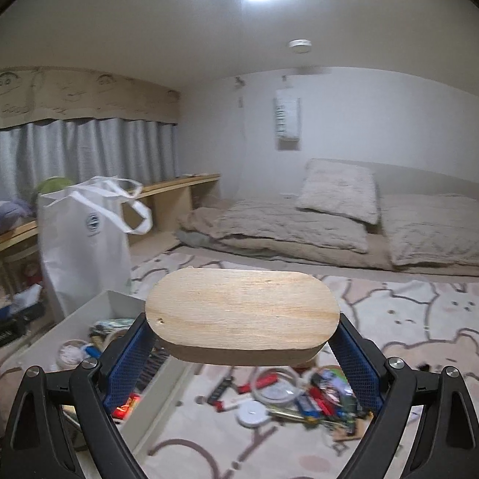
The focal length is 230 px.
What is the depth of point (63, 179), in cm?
47.6
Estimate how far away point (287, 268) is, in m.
0.84
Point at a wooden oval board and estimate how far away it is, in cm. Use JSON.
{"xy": [243, 313], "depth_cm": 9.5}
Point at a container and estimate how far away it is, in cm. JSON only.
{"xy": [94, 306], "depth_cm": 43.8}
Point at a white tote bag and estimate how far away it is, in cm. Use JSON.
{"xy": [84, 240], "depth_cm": 43.0}
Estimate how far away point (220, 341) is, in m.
0.09
